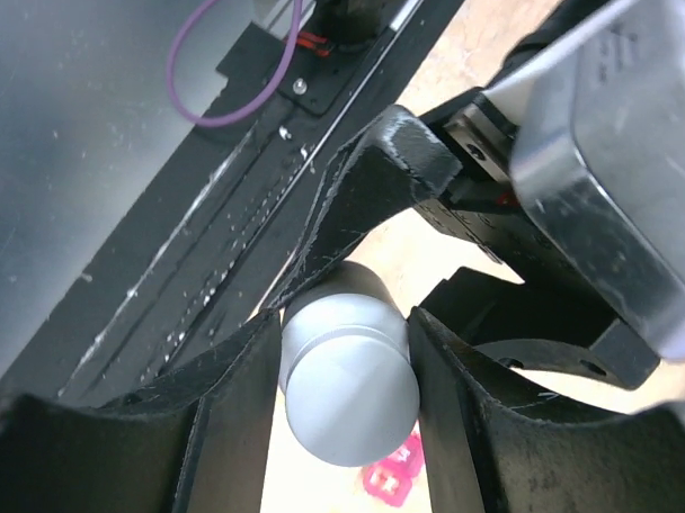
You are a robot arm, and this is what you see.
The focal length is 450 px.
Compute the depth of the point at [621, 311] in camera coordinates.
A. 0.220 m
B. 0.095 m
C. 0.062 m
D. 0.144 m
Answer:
C
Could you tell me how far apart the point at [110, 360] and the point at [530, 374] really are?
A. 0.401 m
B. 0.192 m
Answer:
A
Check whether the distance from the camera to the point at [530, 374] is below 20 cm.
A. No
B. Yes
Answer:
A
